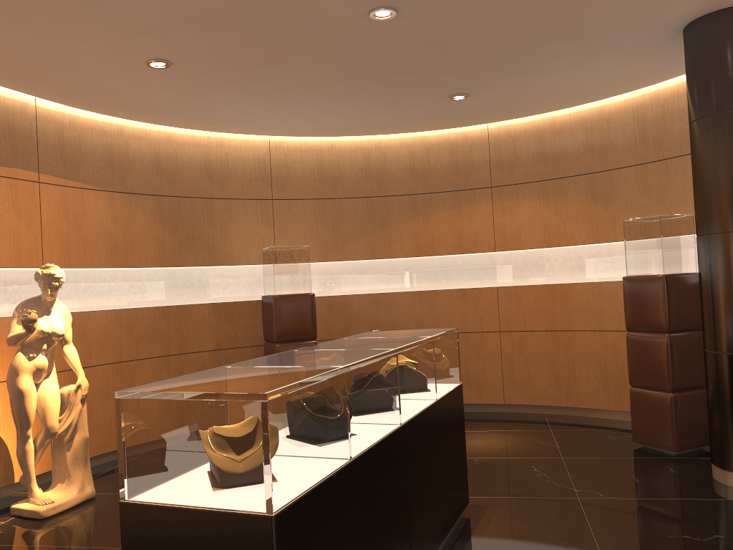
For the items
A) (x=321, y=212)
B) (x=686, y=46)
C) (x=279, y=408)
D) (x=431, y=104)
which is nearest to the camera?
(x=279, y=408)

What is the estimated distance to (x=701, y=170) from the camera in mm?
4554

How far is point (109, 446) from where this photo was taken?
6.02 meters

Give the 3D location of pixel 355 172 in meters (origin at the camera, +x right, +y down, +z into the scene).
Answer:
(-0.13, -1.22, 7.57)

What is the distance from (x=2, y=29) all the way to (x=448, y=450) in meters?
3.88

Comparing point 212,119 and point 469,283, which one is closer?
point 212,119

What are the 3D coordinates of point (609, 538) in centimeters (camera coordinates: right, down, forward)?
(141, 153, 367)

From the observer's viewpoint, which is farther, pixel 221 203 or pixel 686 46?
pixel 221 203

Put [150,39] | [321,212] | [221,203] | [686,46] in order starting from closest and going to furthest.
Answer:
[150,39]
[686,46]
[221,203]
[321,212]

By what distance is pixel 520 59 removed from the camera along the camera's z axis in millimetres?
5173

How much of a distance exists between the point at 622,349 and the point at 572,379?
65 cm

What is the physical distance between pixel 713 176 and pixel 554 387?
3213mm

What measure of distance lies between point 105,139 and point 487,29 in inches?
150

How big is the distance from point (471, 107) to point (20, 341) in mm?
4627

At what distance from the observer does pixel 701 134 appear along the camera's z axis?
4529mm

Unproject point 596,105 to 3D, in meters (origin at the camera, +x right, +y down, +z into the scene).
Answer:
(2.41, -1.77, 6.65)

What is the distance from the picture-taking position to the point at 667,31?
15.6 feet

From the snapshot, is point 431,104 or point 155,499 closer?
point 155,499

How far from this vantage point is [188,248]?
22.3 feet

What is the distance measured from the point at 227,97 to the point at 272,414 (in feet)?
14.4

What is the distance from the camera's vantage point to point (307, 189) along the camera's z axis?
7463 millimetres

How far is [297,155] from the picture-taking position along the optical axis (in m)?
7.44

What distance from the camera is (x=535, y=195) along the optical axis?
7.08 metres
